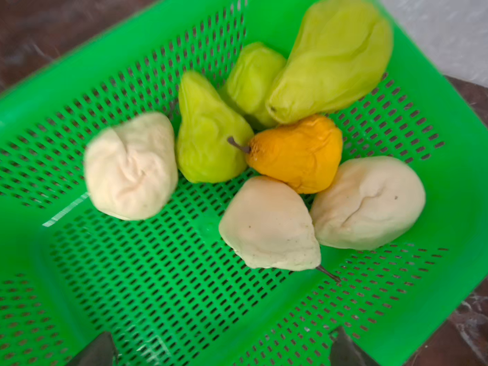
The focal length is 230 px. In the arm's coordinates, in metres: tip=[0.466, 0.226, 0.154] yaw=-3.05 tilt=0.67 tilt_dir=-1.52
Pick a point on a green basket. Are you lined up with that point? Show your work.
Green basket: pixel (2, 235)
Going straight down, the gripper lands at: (215, 296)
Gap right in the picture: about -0.178 m
Gap up in the picture: about 0.048 m
Picture right, in the arm's axes = (cos(yaw), sin(yaw)) = (cos(-3.05), sin(-3.05)) = (-0.996, -0.091)
Picture up, in the arm's axes = (-sin(yaw), cos(yaw)) = (0.091, -0.996)
Move = gap right * picture right + gap up * picture up = -0.178 * (-0.996, -0.091) + 0.048 * (0.091, -0.996) = (0.182, -0.032) m
Target = tip + move = (0.466, 0.226) + (0.182, -0.032) = (0.648, 0.194) m
Distance to move = sqrt(0.182^2 + (-0.032)^2) = 0.185 m
Lined up (within 0.02 m)? 0.185 >= 0.02, so no
